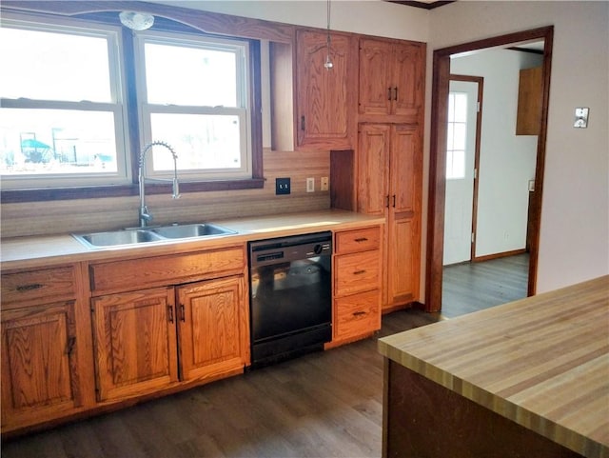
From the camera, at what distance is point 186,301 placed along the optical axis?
2684 mm

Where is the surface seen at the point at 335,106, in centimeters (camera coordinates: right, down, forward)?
(22, -86, 346)

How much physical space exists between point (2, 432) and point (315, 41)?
2.85 meters

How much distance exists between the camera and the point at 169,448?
90.1 inches

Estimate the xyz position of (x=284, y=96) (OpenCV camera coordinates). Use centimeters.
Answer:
(-14, -90, 337)

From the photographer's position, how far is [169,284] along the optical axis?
8.61ft

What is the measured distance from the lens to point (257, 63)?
3.39 metres

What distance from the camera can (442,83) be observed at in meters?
3.86

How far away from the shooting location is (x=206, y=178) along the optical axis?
11.0ft

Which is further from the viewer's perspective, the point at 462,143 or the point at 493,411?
the point at 462,143

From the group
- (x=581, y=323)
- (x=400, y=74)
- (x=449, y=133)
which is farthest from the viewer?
(x=449, y=133)

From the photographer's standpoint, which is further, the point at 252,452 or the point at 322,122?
the point at 322,122

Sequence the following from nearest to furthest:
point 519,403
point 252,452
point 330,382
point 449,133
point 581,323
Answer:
point 519,403 < point 581,323 < point 252,452 < point 330,382 < point 449,133

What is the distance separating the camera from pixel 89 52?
2.88 metres

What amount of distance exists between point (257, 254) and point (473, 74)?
369 centimetres

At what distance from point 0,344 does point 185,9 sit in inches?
79.9

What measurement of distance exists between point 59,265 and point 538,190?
282cm

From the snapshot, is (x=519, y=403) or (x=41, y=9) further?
(x=41, y=9)

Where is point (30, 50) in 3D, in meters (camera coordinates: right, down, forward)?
(-1.49, -0.97, 2.71)

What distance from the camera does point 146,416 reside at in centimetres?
257

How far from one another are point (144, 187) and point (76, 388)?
47.3 inches

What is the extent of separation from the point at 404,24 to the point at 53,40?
244 centimetres

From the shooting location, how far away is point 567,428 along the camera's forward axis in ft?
2.89
